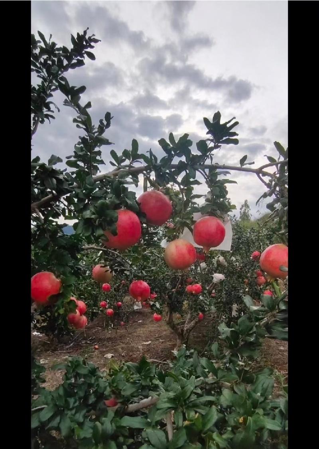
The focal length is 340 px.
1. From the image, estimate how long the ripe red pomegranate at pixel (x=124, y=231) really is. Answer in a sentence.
I make the ripe red pomegranate at pixel (x=124, y=231) about 90 mm.
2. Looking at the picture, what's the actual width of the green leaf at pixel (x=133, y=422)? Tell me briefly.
27 mm
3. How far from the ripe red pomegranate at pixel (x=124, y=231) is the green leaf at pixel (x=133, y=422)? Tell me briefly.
About 416 mm apart.
